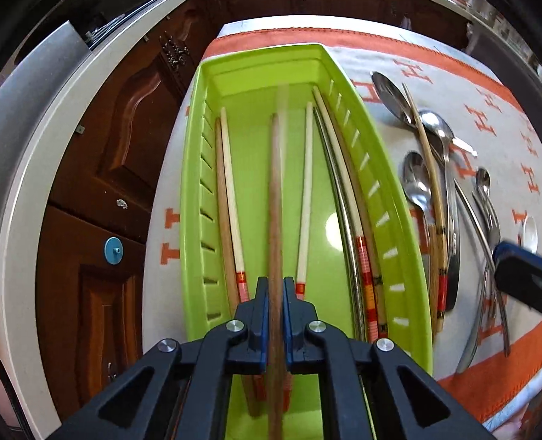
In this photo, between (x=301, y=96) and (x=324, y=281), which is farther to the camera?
(x=301, y=96)

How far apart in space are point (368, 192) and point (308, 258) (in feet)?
0.192

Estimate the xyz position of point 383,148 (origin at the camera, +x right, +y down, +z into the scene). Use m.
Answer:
(0.063, -0.041, 0.107)

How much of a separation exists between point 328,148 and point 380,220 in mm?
70

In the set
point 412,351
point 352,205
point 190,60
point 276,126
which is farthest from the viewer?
point 190,60

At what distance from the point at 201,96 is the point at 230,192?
87 mm

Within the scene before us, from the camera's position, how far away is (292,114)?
0.178 metres

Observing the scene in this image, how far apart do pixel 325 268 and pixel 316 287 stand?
0.046 feet

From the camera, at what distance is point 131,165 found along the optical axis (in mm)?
285

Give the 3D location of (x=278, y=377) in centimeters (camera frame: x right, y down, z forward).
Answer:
(0.5, 9.5, 10.7)

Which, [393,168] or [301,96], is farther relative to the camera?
[301,96]

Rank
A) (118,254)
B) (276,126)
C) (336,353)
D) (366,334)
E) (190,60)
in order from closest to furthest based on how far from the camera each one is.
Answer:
(336,353) → (366,334) → (276,126) → (118,254) → (190,60)

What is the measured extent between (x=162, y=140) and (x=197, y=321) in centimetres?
38.8

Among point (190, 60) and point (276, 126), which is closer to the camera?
point (276, 126)

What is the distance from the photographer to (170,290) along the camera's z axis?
14.3 cm

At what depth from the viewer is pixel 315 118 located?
6.79 inches

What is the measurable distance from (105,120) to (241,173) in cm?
23.3

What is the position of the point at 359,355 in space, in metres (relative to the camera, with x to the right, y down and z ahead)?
(0.032, 0.048, 0.062)

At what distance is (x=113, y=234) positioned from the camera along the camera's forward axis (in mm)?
240

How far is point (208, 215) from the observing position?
0.137m

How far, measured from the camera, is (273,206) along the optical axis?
0.150 meters

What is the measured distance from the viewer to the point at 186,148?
4.91 inches

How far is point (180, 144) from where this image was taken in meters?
0.186
